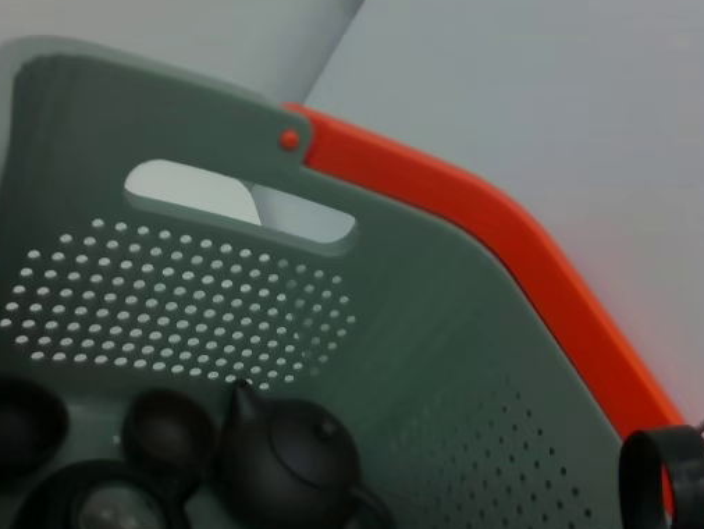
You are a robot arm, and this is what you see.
Query: The dark teapot at (x=288, y=467) — depth (centimeters)? A rough figure will do.
Result: 40 cm
Query: The spot at pixel (x=455, y=206) — depth (centimeters)? A rough figure will do.
Result: 40 cm
Query: The spot at pixel (x=336, y=279) — depth (centimeters)? A rough figure will do.
Result: 41 cm
Query: The spot at pixel (x=24, y=429) — depth (centimeters)? A rough figure will do.
Result: 38 cm
Query: The spot at pixel (x=426, y=227) — depth (centimeters)? A rough figure will do.
Result: 40 cm
